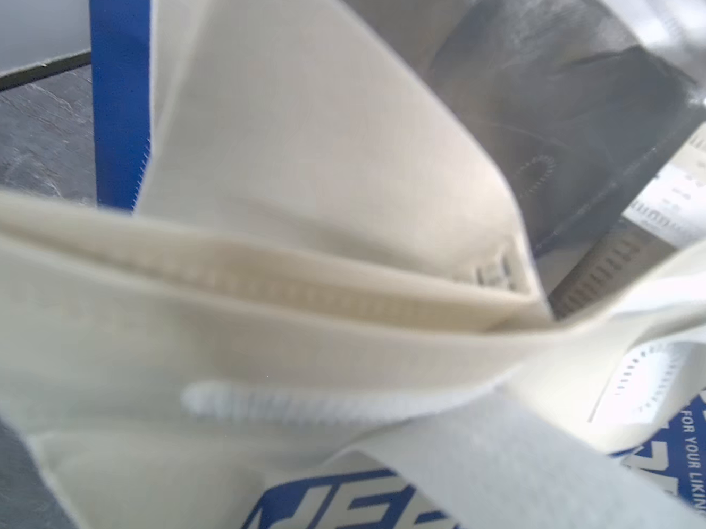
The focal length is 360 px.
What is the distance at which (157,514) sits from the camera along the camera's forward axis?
0.067m

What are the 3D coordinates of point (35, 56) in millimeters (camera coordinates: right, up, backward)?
(-333, 206, -415)

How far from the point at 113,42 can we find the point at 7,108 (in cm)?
25.6

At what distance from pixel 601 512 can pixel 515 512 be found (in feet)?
0.040

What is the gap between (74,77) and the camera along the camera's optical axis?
37.6 cm

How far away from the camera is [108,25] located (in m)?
0.156

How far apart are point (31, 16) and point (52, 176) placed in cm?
20.4

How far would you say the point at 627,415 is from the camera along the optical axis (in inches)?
3.96

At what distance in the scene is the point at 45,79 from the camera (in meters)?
0.361

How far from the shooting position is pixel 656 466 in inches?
10.22

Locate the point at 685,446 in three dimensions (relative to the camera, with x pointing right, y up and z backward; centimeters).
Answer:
(26.7, -13.7, -25.9)

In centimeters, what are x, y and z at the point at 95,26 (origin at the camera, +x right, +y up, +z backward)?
(-10.6, 9.3, -16.2)

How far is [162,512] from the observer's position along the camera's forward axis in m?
0.067

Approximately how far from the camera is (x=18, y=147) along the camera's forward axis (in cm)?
31.2

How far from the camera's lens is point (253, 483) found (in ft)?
0.266

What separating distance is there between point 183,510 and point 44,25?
1.720ft
